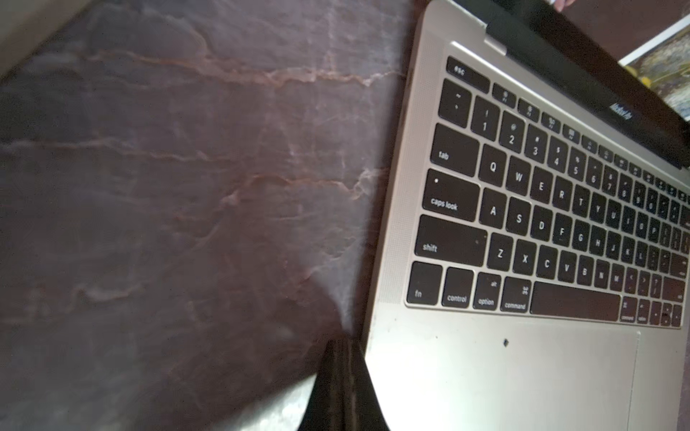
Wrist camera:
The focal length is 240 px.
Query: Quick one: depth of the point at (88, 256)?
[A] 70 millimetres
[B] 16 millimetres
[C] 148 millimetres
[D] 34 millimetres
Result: A
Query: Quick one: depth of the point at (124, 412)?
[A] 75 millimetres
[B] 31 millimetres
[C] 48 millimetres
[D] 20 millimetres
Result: A
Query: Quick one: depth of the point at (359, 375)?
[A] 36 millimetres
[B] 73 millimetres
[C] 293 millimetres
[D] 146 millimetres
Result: B
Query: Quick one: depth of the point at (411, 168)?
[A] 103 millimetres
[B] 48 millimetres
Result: A
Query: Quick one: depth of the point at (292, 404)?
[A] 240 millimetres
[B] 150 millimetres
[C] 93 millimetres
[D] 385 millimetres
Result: C
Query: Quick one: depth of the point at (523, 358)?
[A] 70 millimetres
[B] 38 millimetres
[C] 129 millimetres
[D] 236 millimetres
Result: C
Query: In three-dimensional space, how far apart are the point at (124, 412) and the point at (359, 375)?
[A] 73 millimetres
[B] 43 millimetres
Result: A
